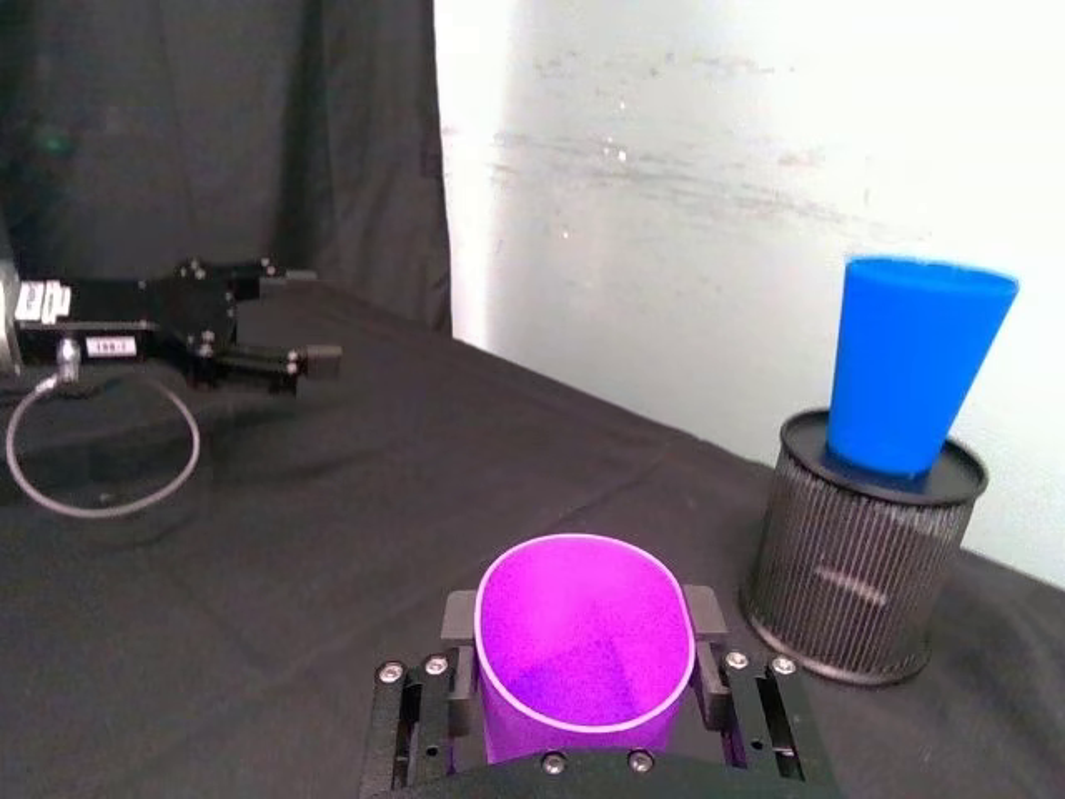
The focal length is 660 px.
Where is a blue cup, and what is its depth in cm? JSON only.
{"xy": [919, 323], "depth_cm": 24.2}
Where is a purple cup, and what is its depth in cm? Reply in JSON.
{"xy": [583, 625], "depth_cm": 17.1}
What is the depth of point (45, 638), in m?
0.28
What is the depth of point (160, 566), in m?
0.33
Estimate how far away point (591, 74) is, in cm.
82.1
